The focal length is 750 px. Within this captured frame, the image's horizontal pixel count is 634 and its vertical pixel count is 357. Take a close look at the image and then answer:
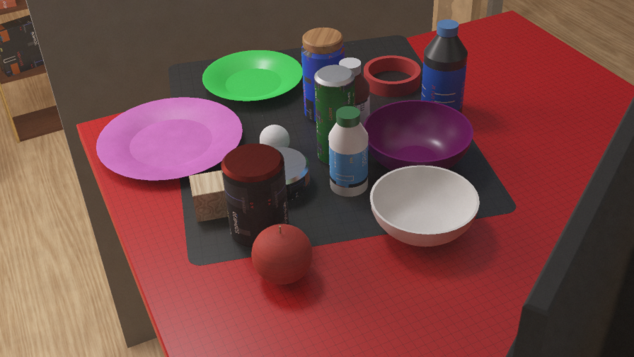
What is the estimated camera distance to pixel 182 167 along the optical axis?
1038mm

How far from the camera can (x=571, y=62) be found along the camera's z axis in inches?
49.18

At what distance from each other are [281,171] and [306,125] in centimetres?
26.8

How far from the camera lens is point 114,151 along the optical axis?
42.22 inches

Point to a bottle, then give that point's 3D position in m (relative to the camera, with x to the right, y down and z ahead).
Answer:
[445,67], at (0.182, -0.157, 1.067)

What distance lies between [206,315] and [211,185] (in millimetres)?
183

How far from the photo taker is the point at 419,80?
1204 mm

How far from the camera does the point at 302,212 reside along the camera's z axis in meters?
0.969

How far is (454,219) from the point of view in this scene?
935mm

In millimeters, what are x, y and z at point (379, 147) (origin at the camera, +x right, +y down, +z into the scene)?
(88, -43, 1053)

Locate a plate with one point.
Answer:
[168,138]

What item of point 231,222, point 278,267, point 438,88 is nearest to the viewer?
point 278,267

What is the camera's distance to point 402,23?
5.499 ft

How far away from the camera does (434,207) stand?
960mm

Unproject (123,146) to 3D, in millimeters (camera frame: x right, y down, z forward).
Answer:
(-280, -46, 1088)

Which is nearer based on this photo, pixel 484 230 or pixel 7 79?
pixel 484 230

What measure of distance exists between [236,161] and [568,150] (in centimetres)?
48.2

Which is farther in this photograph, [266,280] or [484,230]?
[484,230]

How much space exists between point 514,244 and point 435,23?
5.521ft
